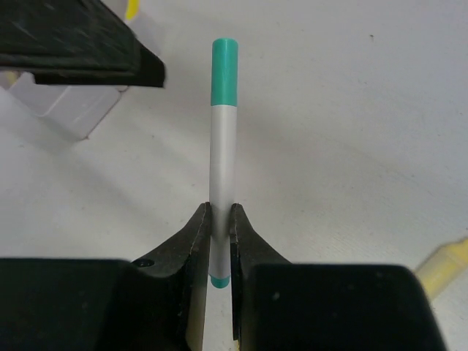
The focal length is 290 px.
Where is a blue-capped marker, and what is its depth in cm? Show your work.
Position in the image: (223, 65)
Opposite edges: (220, 287), (225, 38)
Size in pixels = √((225 - 220)² + (287 - 38)²) = 249 px
True size ≈ 12.4 cm
Depth = focal length × true size / size in pixels = 290 × 12.4 / 249 = 14.4 cm
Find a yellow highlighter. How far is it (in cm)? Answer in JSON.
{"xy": [447, 262], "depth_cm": 25.6}
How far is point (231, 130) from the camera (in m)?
0.138
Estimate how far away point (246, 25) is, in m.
0.412
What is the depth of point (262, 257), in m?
0.081
